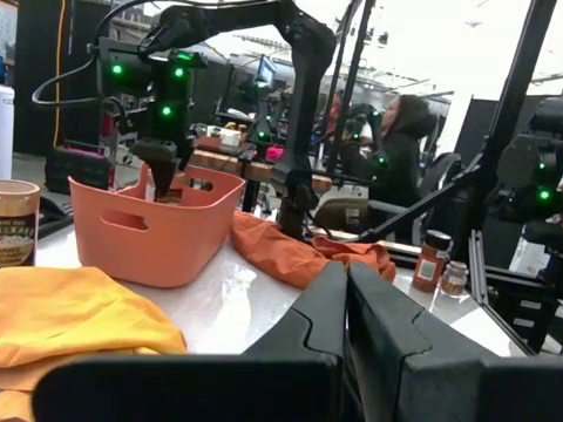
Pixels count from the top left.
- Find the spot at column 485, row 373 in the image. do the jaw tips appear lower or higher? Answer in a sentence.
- In the image, the jaw tips appear higher than the spot at column 485, row 373.
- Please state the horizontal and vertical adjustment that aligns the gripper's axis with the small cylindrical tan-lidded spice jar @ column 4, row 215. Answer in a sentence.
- It's 33.7 cm to the left and 8.0 cm down in the gripper's frame.
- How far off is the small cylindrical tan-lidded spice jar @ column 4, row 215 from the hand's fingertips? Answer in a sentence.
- The gap is 44.2 cm.
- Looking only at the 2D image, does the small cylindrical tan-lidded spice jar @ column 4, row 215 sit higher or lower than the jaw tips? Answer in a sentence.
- In the 2D image, the small cylindrical tan-lidded spice jar @ column 4, row 215 appears higher than the jaw tips.
